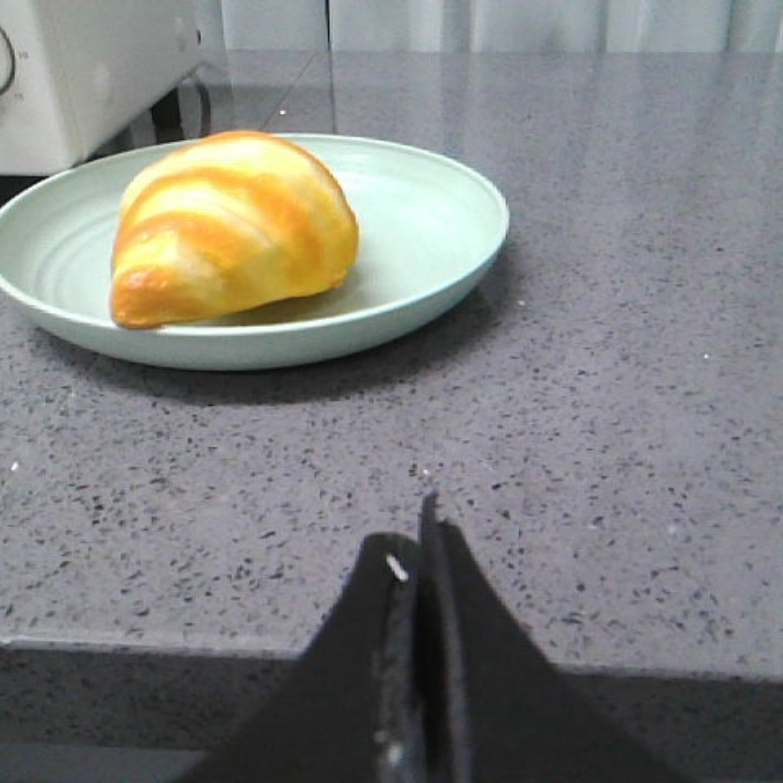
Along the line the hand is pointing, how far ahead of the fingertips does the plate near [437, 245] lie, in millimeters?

234

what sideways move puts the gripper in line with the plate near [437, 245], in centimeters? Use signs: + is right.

1

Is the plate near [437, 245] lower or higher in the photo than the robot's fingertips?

higher

